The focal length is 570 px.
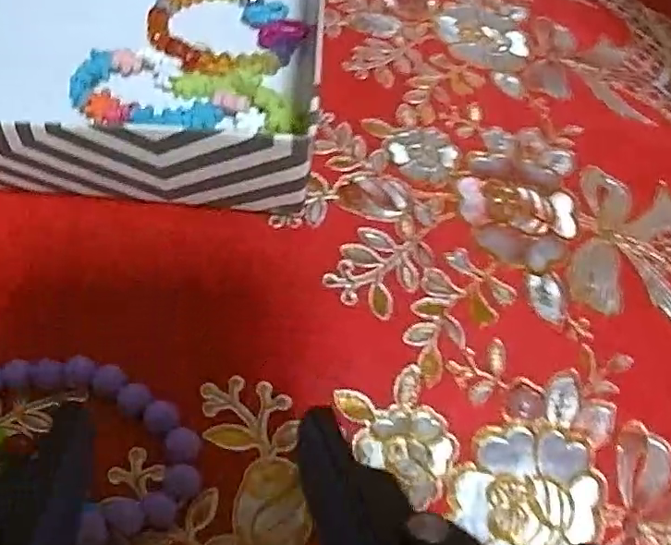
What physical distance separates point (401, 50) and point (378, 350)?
0.463 ft

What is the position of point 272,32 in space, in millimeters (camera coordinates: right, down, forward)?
(-23, -101, 223)

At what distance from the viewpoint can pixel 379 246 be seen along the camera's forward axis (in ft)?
0.592

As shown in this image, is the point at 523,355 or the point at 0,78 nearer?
the point at 523,355

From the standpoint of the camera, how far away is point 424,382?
15.8cm

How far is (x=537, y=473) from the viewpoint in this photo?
0.148m

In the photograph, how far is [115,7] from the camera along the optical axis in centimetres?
23.2

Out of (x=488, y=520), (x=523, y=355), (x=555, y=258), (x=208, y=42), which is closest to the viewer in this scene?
(x=488, y=520)

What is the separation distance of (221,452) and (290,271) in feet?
0.192

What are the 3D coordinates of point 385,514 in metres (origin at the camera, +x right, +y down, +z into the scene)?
(0.010, 0.041, 0.090)

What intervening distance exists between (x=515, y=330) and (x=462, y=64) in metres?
0.126

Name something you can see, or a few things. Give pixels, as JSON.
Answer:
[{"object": "purple bracelet", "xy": [134, 400]}]

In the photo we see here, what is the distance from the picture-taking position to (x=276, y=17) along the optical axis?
228 mm

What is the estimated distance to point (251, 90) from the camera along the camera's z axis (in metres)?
0.198

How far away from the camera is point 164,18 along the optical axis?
0.224 m

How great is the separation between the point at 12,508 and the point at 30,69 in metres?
0.200

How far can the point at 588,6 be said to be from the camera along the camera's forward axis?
0.285 meters

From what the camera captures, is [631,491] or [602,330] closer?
[631,491]
